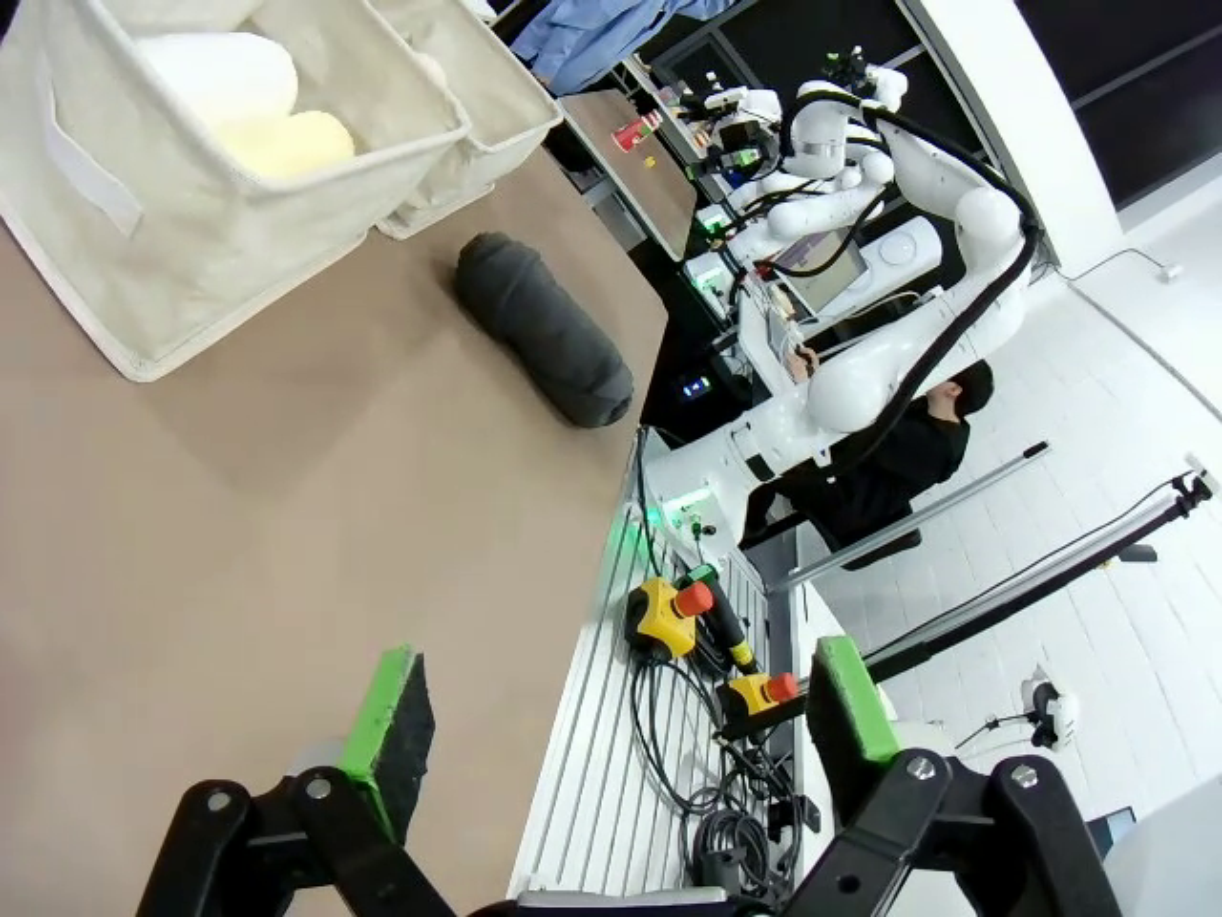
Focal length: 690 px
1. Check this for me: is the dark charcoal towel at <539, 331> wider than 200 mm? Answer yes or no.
No
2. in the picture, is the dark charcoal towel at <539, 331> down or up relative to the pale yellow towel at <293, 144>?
Down
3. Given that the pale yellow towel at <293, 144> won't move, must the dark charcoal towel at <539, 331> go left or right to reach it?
Left
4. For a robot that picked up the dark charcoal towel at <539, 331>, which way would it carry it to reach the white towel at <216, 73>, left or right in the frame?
Left
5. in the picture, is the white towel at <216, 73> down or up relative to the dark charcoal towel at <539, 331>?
Up
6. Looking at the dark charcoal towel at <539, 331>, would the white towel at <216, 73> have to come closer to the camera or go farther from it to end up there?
Farther
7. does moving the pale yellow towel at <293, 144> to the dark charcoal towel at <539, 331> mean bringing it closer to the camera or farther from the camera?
Farther
